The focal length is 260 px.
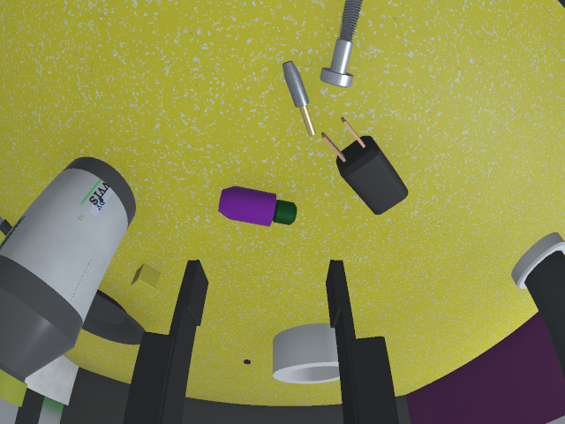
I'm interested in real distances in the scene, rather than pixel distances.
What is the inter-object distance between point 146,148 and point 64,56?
8.2 cm

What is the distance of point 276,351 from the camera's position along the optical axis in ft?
0.928

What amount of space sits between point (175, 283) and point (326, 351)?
17.2cm

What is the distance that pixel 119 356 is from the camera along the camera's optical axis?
433 mm

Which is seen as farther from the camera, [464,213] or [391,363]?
[391,363]

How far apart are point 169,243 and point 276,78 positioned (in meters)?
0.145

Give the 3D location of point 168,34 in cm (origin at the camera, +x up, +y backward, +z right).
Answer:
(8.6, -9.9, -5.6)

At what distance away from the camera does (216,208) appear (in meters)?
0.170

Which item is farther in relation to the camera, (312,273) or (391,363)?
(391,363)

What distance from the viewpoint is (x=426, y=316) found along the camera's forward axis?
0.953 ft

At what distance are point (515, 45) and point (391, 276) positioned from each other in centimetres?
21.2

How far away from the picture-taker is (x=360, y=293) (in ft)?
0.789

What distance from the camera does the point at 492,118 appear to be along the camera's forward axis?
4.86 inches

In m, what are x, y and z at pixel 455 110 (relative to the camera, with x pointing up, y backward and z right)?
(0.059, -0.123, 0.101)

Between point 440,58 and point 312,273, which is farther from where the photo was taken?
point 312,273

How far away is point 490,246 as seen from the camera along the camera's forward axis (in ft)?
0.667

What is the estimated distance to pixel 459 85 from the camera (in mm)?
113
